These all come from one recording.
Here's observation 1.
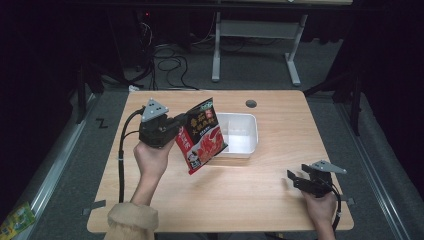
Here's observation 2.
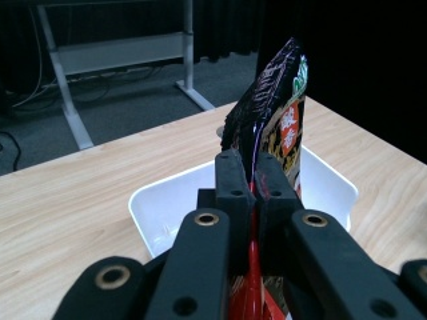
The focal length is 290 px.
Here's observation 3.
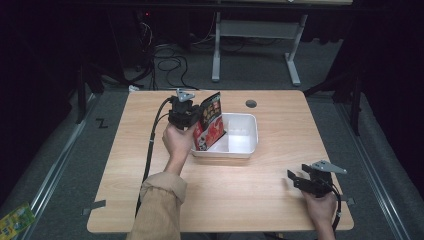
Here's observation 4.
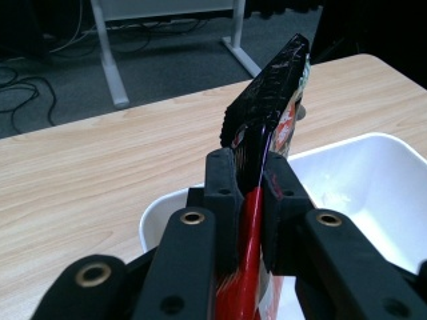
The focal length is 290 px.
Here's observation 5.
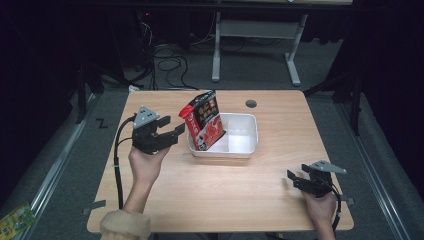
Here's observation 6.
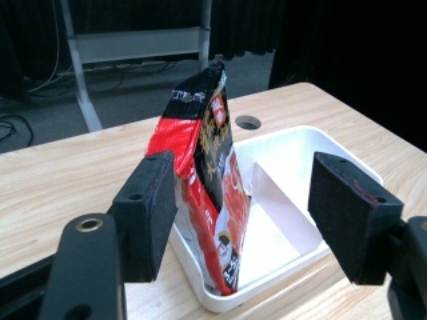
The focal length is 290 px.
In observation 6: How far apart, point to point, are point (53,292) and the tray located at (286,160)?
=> ~38.4 centimetres
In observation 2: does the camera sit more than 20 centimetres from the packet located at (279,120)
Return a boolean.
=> false
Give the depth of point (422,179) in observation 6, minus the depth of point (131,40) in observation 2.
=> -114.4 centimetres
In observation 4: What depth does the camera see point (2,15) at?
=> ~128.9 centimetres
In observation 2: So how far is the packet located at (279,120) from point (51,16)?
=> ~200.7 centimetres
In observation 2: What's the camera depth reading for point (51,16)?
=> ~168.7 centimetres
